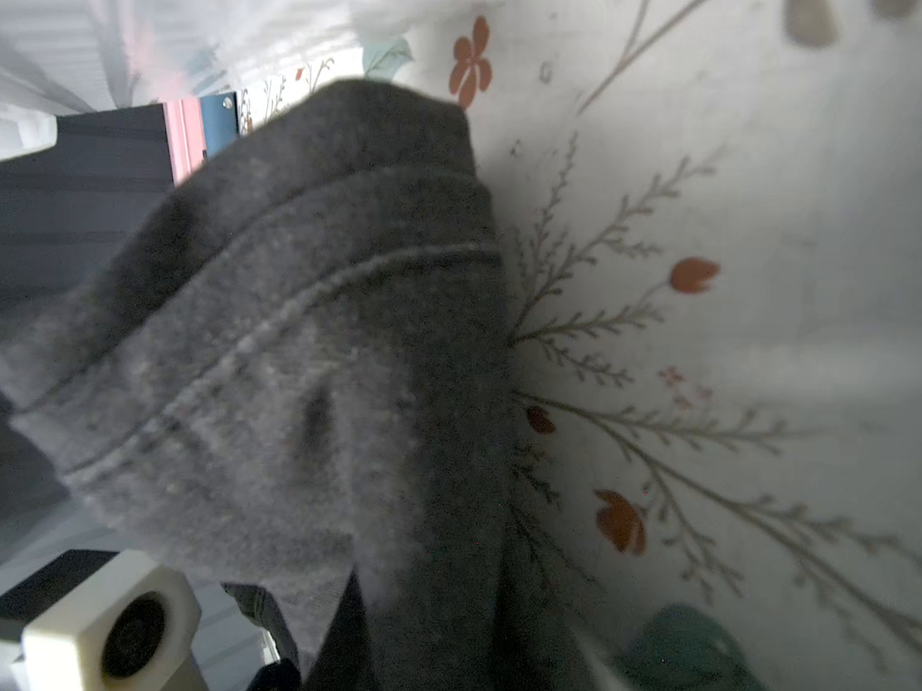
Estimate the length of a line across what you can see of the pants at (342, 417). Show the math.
True size ≈ 8.0 cm
Edge pixels: (179, 186), (491, 628)
Apparent size = √((491 - 179)² + (628 - 186)²) = 541 px
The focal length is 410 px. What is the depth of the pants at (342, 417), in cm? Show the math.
Distance from the camera = focal length × true size / apparent size = 410 × 8.0 / 541 = 6.1 cm
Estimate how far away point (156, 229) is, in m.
0.061
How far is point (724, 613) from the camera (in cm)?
6.8
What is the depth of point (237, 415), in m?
0.061
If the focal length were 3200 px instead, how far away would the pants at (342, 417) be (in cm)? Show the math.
Distance from the camera = focal length × true size / apparent size = 3200 × 8.0 / 541 = 47.3 cm
